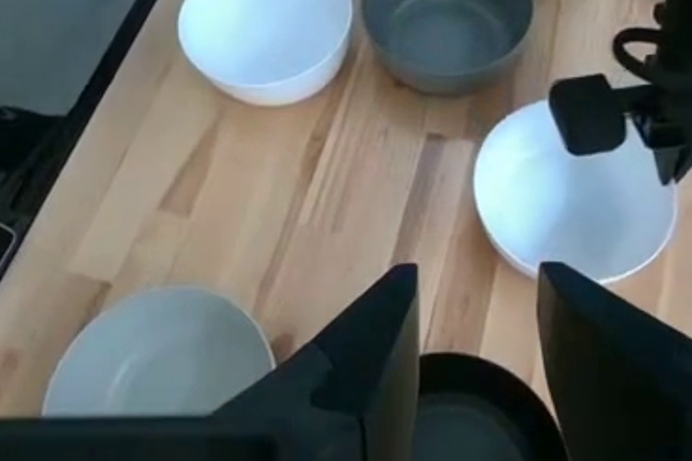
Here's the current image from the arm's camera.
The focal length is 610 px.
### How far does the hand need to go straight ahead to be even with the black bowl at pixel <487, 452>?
237 mm

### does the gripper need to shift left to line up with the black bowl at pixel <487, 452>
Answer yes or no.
no

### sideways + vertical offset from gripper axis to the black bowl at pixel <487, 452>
right 32 mm, down 270 mm

